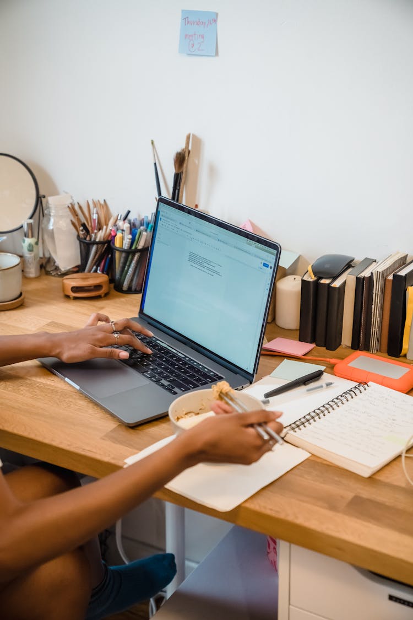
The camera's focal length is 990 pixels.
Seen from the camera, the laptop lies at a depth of 1.7 m.
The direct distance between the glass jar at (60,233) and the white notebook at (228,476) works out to 0.8 m.
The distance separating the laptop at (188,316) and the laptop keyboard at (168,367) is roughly 0.1 m.
